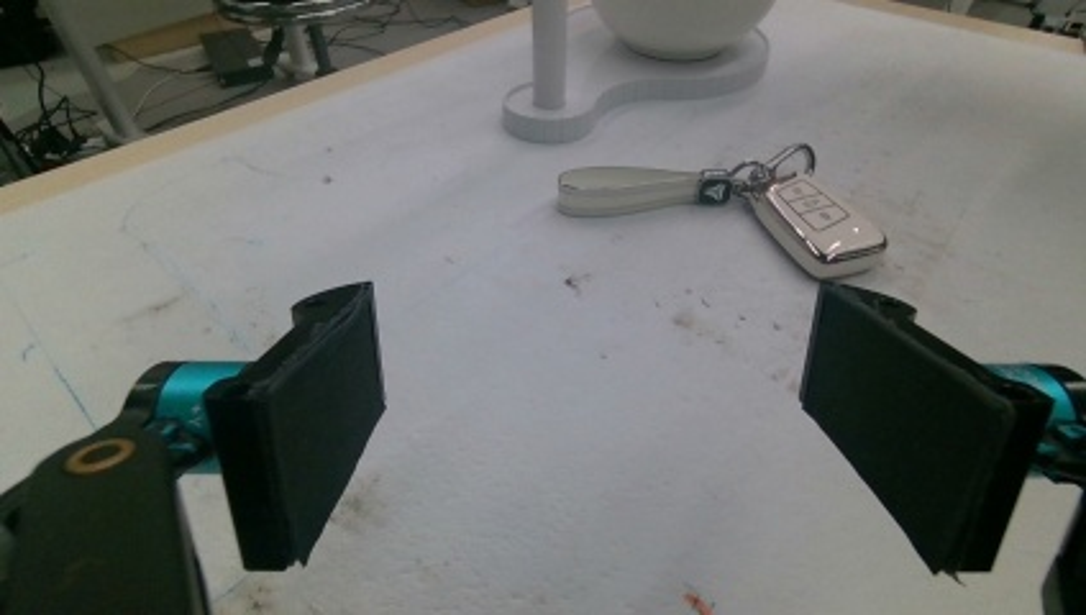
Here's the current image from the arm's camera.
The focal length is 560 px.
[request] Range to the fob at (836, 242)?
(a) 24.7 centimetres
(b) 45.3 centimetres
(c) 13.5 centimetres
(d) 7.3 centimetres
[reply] a
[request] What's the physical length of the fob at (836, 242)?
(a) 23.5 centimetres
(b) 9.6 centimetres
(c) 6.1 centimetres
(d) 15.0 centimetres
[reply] c
